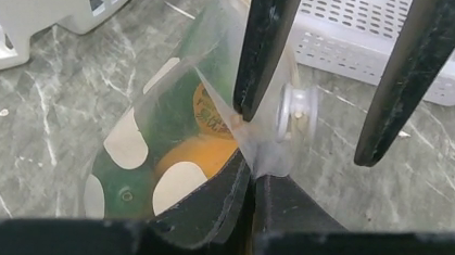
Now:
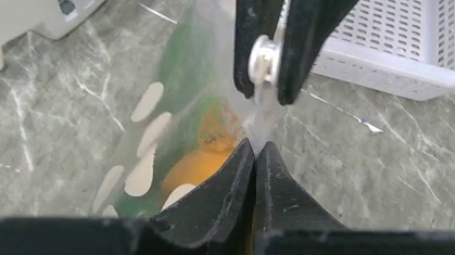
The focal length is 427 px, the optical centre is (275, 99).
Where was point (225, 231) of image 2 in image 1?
on the gripper
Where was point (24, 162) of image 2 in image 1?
[47, 156]
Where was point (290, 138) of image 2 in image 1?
[317, 139]
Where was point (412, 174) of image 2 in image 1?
[440, 179]
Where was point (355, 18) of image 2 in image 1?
[380, 23]
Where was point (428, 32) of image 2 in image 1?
hidden
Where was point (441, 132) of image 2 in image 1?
out of view
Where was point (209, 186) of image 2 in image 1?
on the gripper
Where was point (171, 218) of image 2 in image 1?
on the gripper
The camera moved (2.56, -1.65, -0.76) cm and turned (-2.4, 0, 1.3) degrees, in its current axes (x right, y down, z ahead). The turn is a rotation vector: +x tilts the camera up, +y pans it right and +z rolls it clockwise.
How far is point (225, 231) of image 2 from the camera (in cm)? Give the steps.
In image 1: it moves with the camera, so can't triangulate
Estimated depth: about 7.3 cm
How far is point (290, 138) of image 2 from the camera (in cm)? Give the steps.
In image 1: (317, 139)
Lens distortion: small
Without the rotation = (317, 139) rotated by (2.4, 0, -1.3) degrees = (318, 120)
Disparity in x = 318 - 290 = 28 px
Pixels from centre = 318 - 275 = 43 px
Depth = (focal length * move right - pixels from centre * move ahead) / disparity = (427 * 2.56 - 43 * (-0.76)) / 28 = (1093.12 - (-32.68)) / 28 = 1125.8 / 28 = 40.2 cm
